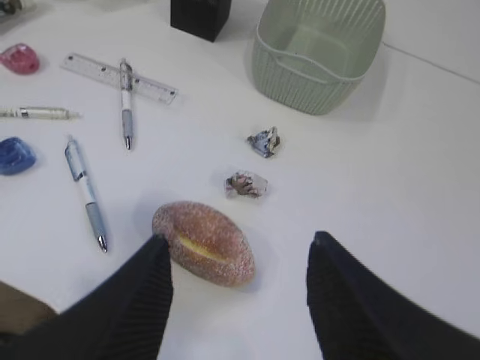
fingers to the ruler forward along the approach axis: 16in.
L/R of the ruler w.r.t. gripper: Left.
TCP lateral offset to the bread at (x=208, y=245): 1in to the left.
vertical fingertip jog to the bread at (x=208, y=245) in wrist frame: 5in down.
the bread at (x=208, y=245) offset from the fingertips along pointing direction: 7in.
